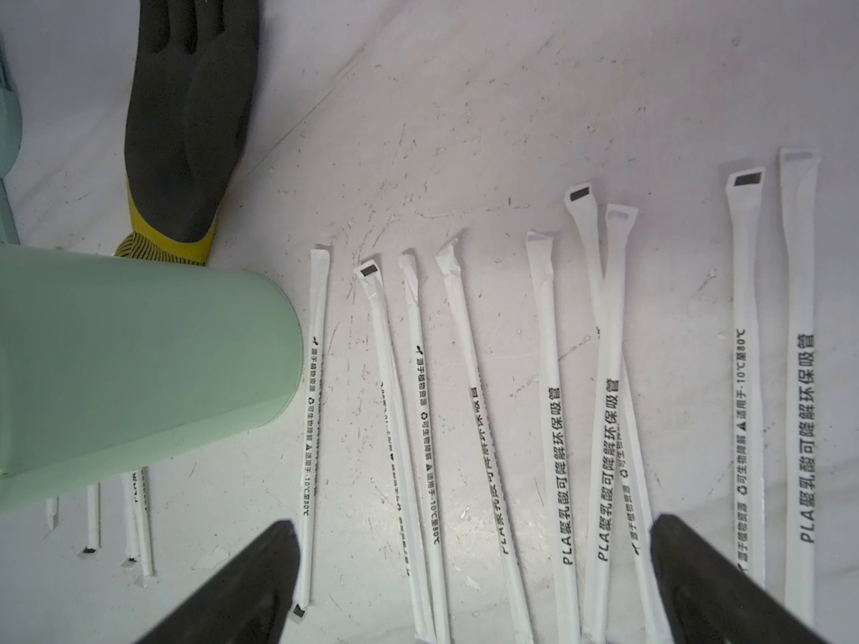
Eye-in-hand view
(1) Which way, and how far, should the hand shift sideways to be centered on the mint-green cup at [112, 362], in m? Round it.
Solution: Just about 0.15 meters to the left.
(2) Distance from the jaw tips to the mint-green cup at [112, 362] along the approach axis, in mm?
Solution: Still 66 millimeters.
